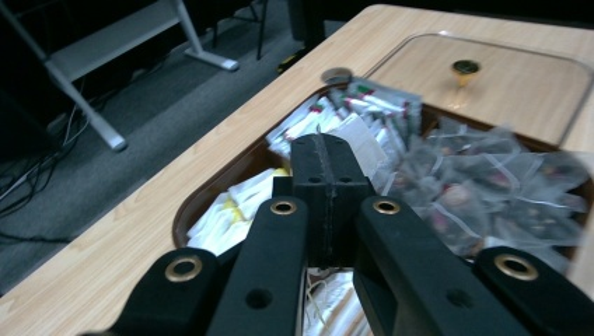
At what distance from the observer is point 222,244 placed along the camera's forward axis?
263mm

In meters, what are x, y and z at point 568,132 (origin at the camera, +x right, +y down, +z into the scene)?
(0.293, -0.039, 0.326)

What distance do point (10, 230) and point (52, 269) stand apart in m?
1.453

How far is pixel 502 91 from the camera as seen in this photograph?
1.259 feet

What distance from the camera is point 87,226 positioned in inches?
50.70

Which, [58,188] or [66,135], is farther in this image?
[66,135]

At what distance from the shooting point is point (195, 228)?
10.73 inches

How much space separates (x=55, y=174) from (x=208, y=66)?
106.5cm

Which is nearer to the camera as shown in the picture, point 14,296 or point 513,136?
point 513,136

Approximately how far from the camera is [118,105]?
1.887 m

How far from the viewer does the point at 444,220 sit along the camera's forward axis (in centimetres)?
21.6

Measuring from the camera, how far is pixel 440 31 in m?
0.504

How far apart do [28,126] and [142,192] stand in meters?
1.397

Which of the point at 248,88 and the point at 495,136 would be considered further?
the point at 248,88

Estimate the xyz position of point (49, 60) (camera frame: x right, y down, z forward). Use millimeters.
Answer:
(-1344, -584, 1637)

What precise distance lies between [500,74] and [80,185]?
1.701 meters

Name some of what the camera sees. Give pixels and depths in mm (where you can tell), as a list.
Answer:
- packet (364, 140)
- box (210, 192): 287 mm

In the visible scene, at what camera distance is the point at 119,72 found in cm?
200.3
